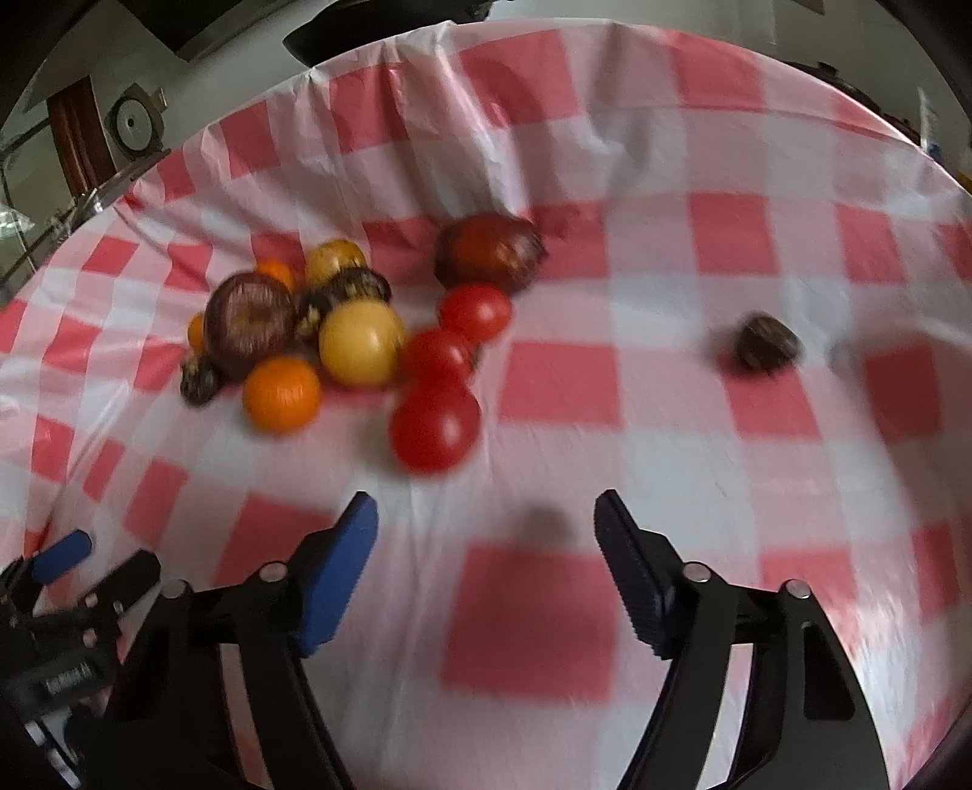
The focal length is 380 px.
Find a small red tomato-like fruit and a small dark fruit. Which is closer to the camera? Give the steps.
Small red tomato-like fruit: pixel (477, 311), depth ~ 17.9 cm
Small dark fruit: pixel (767, 344), depth ~ 15.0 cm
Compare the depths: 15.0 < 17.9
Closer to the camera: small dark fruit
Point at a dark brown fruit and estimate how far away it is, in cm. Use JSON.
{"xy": [501, 251], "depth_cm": 18.8}
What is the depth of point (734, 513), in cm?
12.3
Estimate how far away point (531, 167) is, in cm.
18.9
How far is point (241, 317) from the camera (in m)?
0.177
